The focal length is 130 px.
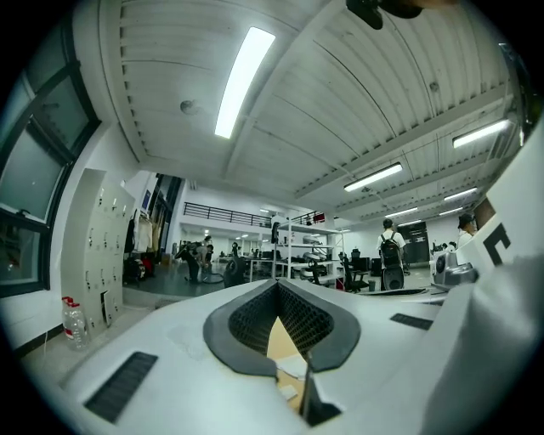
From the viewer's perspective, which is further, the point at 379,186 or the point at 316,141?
the point at 379,186

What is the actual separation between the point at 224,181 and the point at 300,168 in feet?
5.066

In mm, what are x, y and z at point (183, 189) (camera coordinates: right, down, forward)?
(-3539, -1048, 4335)

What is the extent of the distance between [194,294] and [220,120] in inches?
112.60

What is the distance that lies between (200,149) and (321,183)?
244.5 centimetres

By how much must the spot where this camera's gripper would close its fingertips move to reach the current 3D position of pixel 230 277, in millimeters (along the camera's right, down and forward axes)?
(-374, 454, 879)

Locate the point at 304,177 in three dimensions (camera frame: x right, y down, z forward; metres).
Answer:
(0.651, -0.841, 2.677)

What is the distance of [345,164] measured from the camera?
6.946 feet

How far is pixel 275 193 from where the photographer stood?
3.089 meters

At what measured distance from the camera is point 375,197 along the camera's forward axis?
3083 millimetres

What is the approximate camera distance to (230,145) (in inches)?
72.47

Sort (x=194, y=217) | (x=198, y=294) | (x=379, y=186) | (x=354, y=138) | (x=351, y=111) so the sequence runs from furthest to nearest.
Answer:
(x=194, y=217), (x=379, y=186), (x=198, y=294), (x=354, y=138), (x=351, y=111)

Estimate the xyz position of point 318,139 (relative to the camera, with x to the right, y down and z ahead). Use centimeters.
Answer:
(64.3, -113.6, 167.7)

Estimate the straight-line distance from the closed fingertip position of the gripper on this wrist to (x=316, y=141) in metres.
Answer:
2.087

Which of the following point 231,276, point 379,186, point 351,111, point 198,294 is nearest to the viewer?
point 231,276

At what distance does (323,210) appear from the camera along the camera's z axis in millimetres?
3871

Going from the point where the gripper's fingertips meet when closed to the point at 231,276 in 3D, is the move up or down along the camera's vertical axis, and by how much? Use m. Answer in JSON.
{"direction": "down", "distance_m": 0.450}

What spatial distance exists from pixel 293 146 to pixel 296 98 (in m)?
0.765

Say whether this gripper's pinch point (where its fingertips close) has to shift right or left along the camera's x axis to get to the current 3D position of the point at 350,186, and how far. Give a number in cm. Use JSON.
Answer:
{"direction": "right", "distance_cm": 146.2}

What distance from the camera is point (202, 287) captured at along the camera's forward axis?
253.5cm

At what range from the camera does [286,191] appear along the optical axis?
3254 millimetres

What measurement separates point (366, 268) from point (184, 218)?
7.852m

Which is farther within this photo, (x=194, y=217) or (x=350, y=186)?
(x=194, y=217)

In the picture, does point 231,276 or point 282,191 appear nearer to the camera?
point 231,276

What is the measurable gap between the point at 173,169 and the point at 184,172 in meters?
0.240

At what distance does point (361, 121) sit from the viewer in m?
1.251

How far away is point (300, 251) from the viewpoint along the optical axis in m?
3.220
